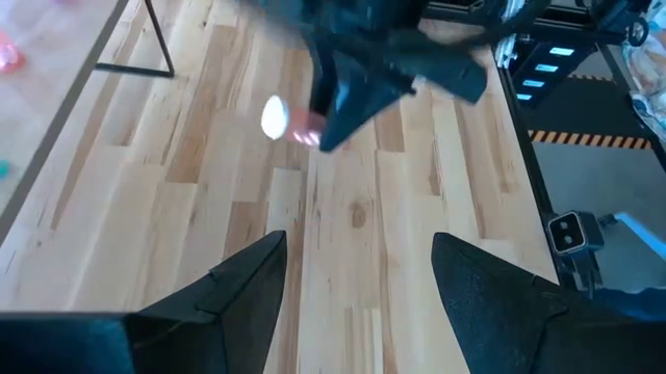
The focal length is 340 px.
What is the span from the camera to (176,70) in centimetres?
48.3

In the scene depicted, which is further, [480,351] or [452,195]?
[452,195]

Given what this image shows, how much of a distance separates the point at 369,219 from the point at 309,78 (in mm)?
240

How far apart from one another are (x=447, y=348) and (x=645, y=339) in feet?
1.194

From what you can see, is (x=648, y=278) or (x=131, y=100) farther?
(x=648, y=278)

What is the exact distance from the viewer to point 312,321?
0.356 m

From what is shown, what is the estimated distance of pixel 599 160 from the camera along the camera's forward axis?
168.5 centimetres

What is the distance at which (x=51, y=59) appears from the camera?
0.914ft

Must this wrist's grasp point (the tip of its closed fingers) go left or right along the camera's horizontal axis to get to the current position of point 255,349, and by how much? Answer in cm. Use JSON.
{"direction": "left", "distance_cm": 2.8}

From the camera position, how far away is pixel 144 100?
452 mm

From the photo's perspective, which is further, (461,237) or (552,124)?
(552,124)

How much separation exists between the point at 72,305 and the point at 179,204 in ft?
0.462

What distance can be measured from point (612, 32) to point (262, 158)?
70.9 cm

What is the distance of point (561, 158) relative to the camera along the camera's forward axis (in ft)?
5.435

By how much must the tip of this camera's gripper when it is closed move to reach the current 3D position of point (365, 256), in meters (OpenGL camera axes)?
(0.026, -0.059, -0.287)

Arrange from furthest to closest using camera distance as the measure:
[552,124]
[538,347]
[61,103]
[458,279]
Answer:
[552,124]
[61,103]
[458,279]
[538,347]

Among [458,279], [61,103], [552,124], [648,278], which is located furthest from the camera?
[552,124]

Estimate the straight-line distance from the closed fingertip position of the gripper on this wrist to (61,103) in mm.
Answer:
285

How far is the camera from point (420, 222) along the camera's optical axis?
16.75 inches

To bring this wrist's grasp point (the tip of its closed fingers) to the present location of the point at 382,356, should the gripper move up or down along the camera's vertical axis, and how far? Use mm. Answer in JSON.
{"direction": "down", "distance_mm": 156}

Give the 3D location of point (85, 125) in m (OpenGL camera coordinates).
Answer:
(-0.316, 0.082, -0.423)

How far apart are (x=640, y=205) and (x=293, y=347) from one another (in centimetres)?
194.8

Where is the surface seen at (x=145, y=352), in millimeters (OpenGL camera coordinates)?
(-21, -18, -37)

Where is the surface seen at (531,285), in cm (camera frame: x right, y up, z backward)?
(4.1, -2.0, -7.0)

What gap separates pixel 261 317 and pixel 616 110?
241.8 cm

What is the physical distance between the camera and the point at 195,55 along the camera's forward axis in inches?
19.72

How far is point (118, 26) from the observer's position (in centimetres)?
50.7
